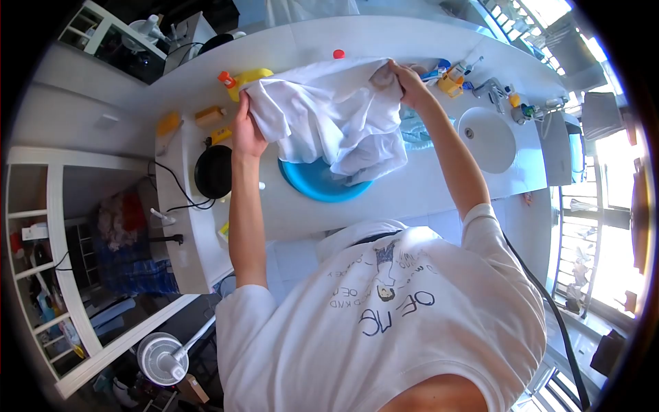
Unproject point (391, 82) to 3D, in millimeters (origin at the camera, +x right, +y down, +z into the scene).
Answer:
(140, -285, 356)

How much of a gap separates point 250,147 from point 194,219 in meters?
0.412

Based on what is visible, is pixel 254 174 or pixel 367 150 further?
pixel 367 150

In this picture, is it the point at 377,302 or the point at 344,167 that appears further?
the point at 344,167

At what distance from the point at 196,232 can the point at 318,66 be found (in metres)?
0.599

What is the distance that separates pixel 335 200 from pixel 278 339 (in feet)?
2.020

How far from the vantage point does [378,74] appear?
1.179 feet

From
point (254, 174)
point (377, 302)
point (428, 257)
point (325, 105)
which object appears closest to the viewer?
point (377, 302)

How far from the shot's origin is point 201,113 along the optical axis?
62.9 centimetres

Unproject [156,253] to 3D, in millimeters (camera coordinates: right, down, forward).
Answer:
(-1278, 258, 1232)

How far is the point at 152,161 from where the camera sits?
0.586 metres

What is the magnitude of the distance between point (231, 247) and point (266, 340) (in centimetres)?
20.6

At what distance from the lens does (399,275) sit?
12.64 inches

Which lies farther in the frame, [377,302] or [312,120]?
[312,120]

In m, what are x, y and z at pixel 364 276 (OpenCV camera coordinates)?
(0.066, 0.094, 0.332)

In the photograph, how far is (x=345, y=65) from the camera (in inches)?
12.83

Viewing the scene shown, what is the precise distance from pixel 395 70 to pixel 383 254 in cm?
37.7

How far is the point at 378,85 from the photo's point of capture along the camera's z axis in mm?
371

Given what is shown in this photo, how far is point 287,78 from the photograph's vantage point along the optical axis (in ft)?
1.004

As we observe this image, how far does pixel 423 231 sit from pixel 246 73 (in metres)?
0.623

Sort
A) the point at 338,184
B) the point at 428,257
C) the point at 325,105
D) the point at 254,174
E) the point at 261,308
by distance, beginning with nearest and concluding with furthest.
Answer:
the point at 261,308
the point at 428,257
the point at 254,174
the point at 325,105
the point at 338,184

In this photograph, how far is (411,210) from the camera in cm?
137.4

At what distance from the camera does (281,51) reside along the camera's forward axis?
448 millimetres
